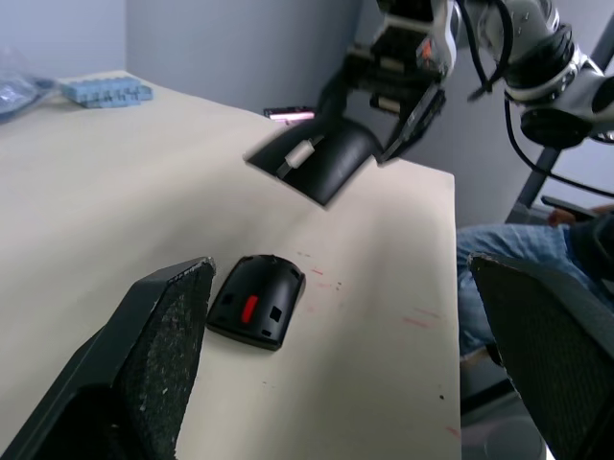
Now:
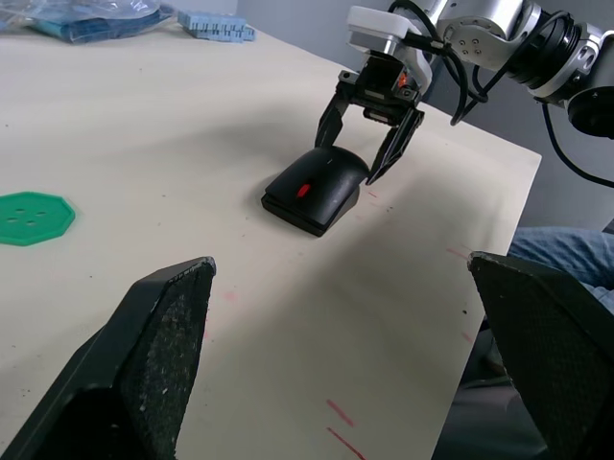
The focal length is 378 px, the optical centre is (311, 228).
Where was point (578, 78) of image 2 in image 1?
moved
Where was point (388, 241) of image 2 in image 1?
[347, 331]
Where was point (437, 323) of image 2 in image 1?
[422, 425]
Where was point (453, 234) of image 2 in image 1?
[404, 297]
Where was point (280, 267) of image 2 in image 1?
[247, 412]
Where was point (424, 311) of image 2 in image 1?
[405, 415]
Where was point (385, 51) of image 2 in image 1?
moved
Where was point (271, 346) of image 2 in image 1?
out of view
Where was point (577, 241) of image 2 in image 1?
[493, 237]
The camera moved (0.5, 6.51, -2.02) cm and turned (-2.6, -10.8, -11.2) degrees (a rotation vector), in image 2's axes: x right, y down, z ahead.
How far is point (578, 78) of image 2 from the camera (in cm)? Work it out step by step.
In image 1: it moved, so can't triangulate
Depth ≈ 32.5 cm
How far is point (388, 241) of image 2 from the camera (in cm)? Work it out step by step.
In image 1: (347, 331)
Lens distortion: small
Corrected for the turn = (347, 331) rotated by (2.6, 10.8, 11.2) degrees = (400, 328)
Parallax in y = 328 - 241 = 87 px
Pixels from centre = 328 - 228 = 100 px
Depth = (focal length · move down - pixels from centre · move ahead) / parallax = (378 · 6.51 - 100 · (-2.02)) / 87 = (2460.78 - (-202)) / 87 = 2662.78 / 87 = 30.6 cm
